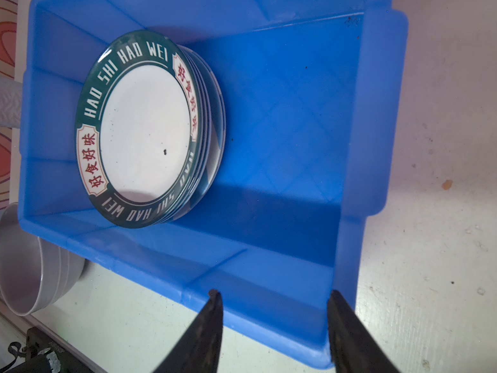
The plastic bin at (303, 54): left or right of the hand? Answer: For the plastic bin at (303, 54), it's right.
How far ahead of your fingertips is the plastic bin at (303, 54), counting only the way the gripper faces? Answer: 17.6 centimeters forward.
